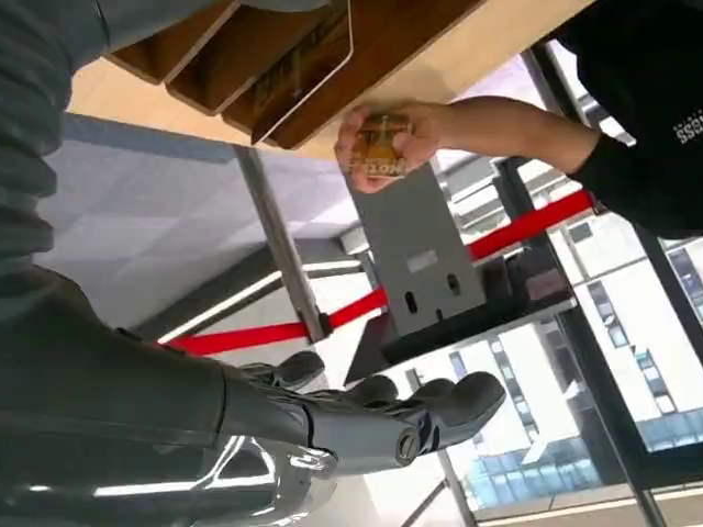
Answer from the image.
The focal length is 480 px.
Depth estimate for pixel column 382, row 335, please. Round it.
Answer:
Roughly 112 cm from the viewpoint.
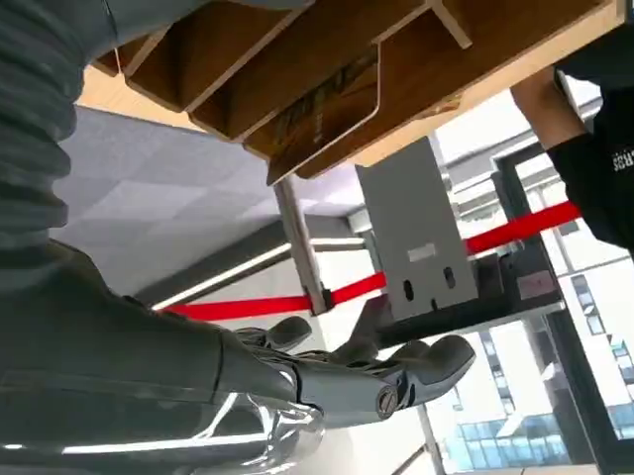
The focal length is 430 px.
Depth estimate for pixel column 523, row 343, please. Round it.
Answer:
Roughly 352 cm from the viewpoint.
